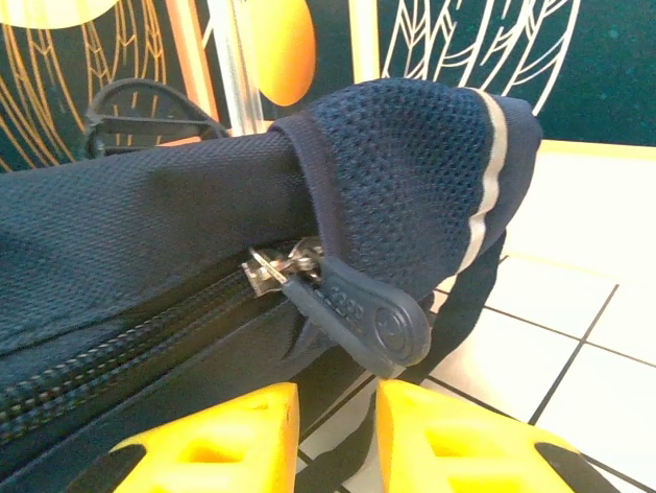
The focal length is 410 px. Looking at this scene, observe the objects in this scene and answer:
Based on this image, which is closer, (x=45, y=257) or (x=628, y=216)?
(x=45, y=257)

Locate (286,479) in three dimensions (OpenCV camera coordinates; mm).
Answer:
(-8, 43, 76)

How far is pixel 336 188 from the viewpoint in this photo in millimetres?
91

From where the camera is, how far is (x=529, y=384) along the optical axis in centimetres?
27.0

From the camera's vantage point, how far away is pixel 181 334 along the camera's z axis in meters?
0.09

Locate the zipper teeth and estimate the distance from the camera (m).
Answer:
[121,341], 0.077 m

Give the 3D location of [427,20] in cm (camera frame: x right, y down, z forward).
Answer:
(10.6, -24.2, 44.1)

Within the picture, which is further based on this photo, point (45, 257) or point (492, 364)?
point (492, 364)

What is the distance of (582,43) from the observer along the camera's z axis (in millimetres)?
351

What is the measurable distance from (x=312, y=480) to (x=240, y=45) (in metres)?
0.63

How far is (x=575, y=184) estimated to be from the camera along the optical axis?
0.39 meters

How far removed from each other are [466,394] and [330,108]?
23.6cm

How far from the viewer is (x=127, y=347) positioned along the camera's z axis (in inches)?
3.10

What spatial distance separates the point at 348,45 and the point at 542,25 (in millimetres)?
236

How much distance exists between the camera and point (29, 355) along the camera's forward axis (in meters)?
0.07

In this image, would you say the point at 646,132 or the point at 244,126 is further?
the point at 244,126

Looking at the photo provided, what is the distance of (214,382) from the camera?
0.10 m

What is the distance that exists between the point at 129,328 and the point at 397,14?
486 millimetres
